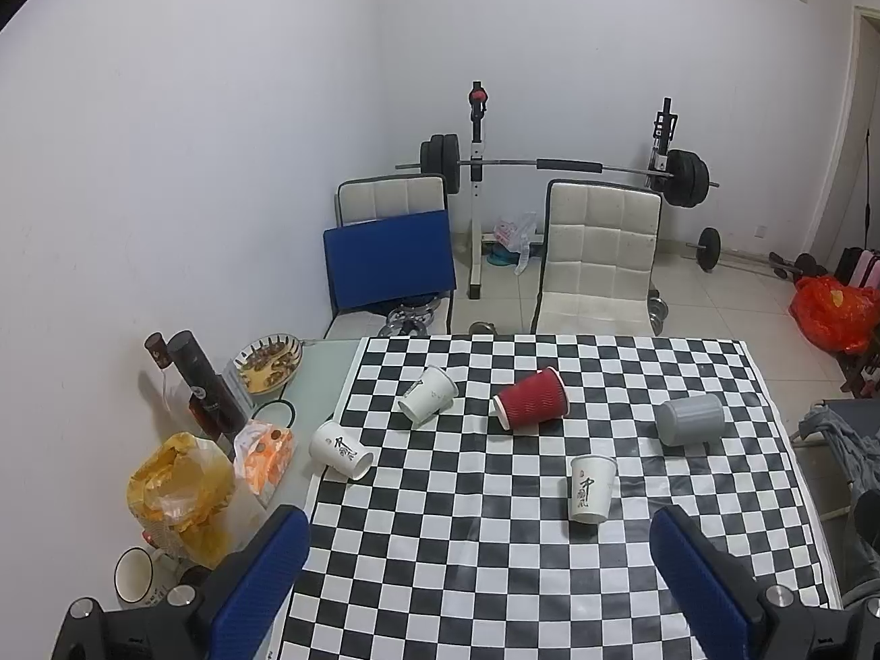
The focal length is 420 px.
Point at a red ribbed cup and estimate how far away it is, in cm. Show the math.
Pixel: (536, 398)
Edges: (493, 407), (565, 390)
Size in the image = sqrt((565 - 493)**2 + (407 - 390)**2) = 74 px
Actual size ~ 12.3 cm
Distance = focal length * actual size / size in the image = 420 * 12.3 / 74 = 69.8 cm
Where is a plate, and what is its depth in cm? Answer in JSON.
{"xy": [266, 362], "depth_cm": 84.1}
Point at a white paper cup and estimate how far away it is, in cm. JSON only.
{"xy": [593, 471], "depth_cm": 58.7}
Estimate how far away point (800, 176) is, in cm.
198.9
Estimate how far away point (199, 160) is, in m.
0.61
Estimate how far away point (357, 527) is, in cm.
60.3
